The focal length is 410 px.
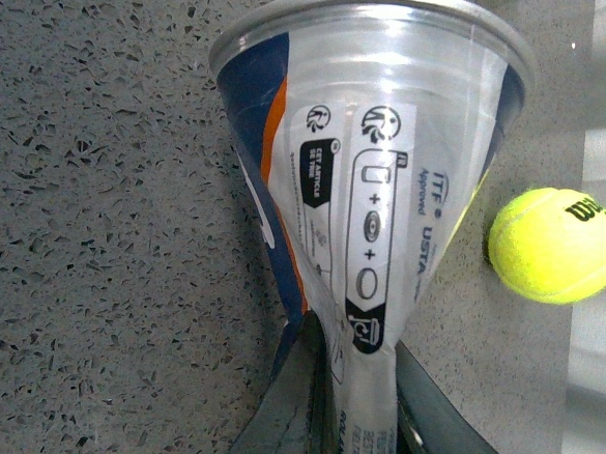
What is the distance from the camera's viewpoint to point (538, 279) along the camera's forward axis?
0.217 m

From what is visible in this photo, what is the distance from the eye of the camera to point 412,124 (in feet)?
0.228

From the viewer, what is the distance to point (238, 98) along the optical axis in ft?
0.291

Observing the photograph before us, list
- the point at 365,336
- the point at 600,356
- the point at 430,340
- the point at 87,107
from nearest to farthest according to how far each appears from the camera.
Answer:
the point at 365,336
the point at 87,107
the point at 430,340
the point at 600,356

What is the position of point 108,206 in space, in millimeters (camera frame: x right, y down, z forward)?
(-53, -5, 111)

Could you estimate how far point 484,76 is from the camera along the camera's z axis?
0.077m

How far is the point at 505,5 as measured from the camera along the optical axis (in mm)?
258

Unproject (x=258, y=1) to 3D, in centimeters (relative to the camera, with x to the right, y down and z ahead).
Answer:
(-1.5, -7.6, 13.9)

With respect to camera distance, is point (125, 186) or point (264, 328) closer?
point (125, 186)

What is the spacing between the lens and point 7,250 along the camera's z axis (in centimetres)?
9.7

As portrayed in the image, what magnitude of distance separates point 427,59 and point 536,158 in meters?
0.271

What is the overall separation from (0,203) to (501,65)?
0.113 m

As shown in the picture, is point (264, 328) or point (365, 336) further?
point (264, 328)

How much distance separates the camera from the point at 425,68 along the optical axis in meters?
0.072

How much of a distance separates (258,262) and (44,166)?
70 millimetres

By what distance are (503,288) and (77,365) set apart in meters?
0.258

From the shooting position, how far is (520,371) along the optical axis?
30.4 cm

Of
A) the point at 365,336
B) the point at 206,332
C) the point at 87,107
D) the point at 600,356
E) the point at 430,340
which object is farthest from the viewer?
the point at 600,356

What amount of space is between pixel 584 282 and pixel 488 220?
0.202 ft

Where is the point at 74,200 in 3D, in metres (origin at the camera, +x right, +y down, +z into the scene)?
(-0.059, -0.007, 0.105)

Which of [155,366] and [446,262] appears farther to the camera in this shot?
[446,262]

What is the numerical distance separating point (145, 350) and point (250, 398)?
0.044m

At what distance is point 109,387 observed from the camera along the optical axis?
11.2 cm
